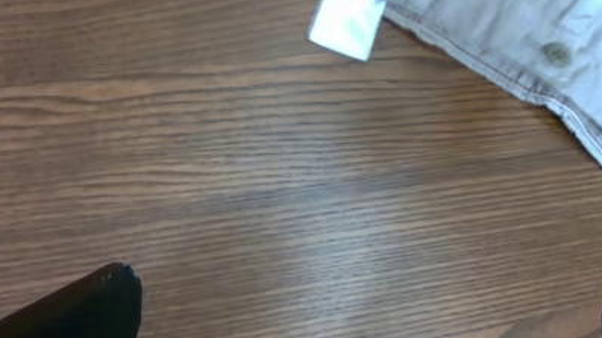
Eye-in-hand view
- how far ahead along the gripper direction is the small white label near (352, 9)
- about 22.4 cm
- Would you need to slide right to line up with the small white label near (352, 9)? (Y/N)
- N
